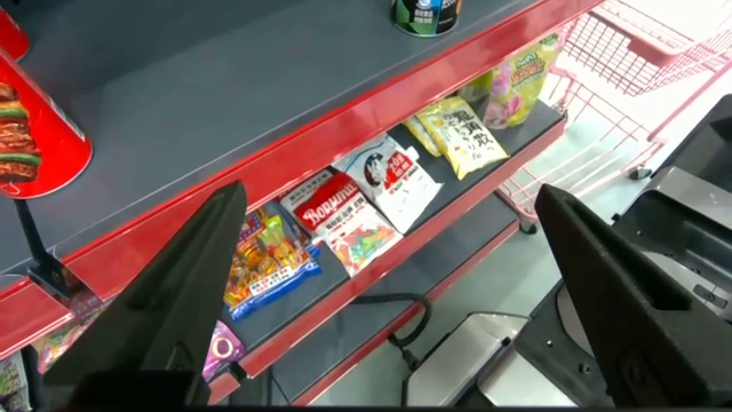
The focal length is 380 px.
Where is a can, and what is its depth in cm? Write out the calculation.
Position in the image: (438, 21)
Opposite edges: (391, 18), (456, 18)
Apparent span = 456 - 391 = 65 px
True span ~ 6.2 cm
Depth = focal length * true span / apparent span = 380 * 6.2 / 65 = 36.2 cm
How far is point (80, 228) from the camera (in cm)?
24.5
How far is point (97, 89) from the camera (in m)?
0.314
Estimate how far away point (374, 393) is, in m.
1.043
